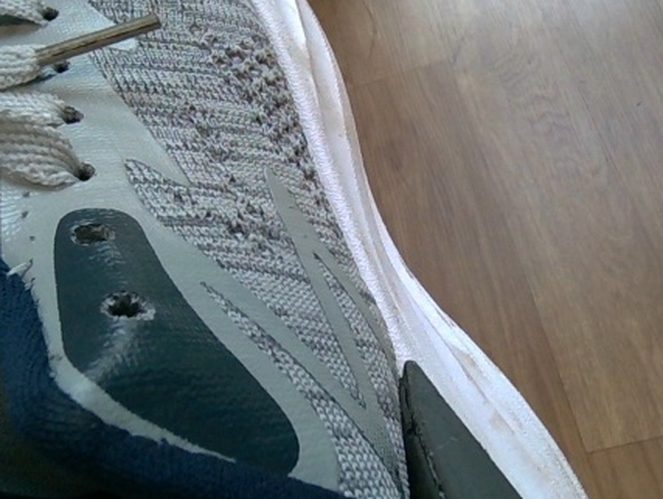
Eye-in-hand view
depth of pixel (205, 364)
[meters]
0.063 m

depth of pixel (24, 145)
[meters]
0.079 m

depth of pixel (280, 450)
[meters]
0.063 m

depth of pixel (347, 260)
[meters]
0.098 m

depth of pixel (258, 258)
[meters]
0.080 m

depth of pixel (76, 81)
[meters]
0.093 m

